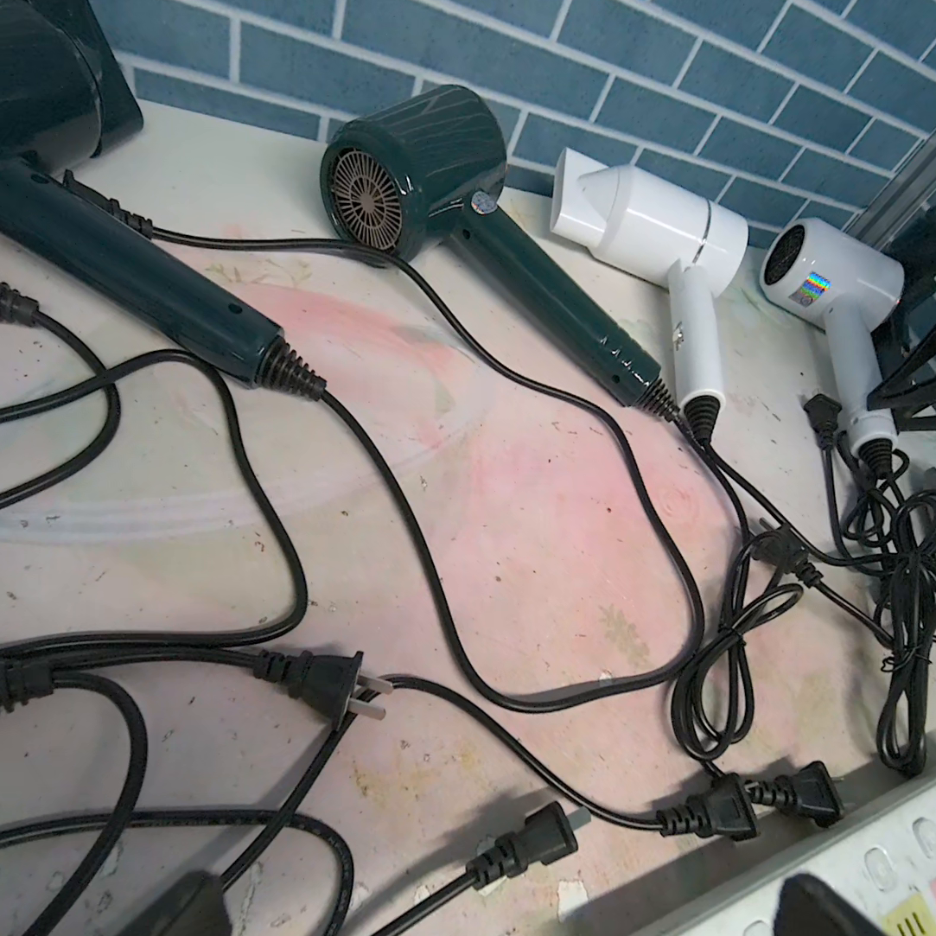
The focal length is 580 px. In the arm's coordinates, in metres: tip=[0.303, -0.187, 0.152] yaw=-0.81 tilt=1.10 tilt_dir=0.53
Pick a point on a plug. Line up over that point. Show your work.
Plug: pixel (542, 842)
Spot straight below the gripper: (347, 920)
Offset right in the picture ≈ 0.065 m
Offset up in the picture ≈ 0.022 m
Picture right, in the arm's axes = (cos(yaw), sin(yaw)) = (cos(-0.81), sin(-0.81)) = (0.689, -0.724)
Picture up, in the arm's axes = (-sin(yaw), cos(yaw)) = (0.724, 0.689)
Move = offset right × picture right + offset up × picture up = 0.065 × (0.689, -0.724) + 0.022 × (0.724, 0.689) = (0.061, -0.032) m
New position = tip + move = (0.303, -0.187) + (0.061, -0.032) = (0.364, -0.219) m
Length of the move = √(0.061² + (-0.032)²) = 0.069 m
Lined up before the move (within 0.02 m)? 0.069 ≥ 0.02, so no
